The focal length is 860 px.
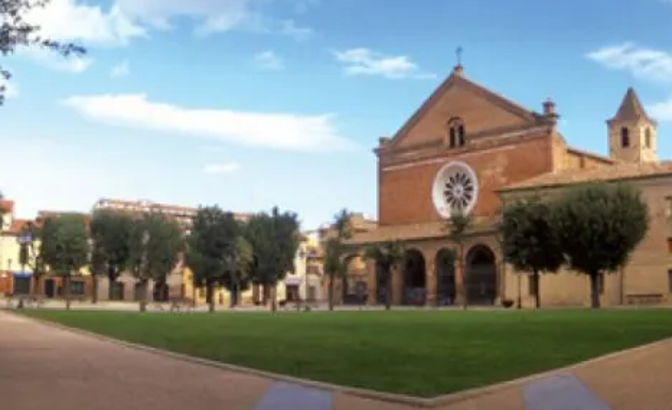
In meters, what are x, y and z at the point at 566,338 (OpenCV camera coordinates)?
(5.36, 3.11, 20.02)

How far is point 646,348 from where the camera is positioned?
54.9ft

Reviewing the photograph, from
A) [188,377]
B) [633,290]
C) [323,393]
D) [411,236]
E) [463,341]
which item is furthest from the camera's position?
[411,236]

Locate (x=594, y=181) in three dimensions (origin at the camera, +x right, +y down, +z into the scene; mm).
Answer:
(19001, -1736, 63281)

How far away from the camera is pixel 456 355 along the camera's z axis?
1577 centimetres

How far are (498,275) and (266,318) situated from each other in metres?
37.7

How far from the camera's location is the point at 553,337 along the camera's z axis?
20.6 meters

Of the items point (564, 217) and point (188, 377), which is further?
point (564, 217)

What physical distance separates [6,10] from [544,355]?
427 inches

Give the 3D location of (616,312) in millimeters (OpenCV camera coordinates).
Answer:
(12656, 4857, 38854)

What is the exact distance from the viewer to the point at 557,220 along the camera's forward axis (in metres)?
53.3

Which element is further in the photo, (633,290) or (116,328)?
(633,290)

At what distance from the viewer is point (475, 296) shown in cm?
7369

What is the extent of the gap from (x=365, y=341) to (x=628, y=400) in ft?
33.9

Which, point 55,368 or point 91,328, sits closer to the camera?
point 55,368

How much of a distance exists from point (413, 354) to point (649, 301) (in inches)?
2078

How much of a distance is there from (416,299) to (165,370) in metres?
66.5

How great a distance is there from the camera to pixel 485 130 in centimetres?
7850

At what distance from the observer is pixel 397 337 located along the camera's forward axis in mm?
21676

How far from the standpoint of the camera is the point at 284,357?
1574 cm

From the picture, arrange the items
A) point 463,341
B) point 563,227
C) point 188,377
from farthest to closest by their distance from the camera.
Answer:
point 563,227 > point 463,341 > point 188,377

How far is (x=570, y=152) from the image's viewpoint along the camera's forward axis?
76572 millimetres

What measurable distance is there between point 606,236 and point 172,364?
4173 centimetres
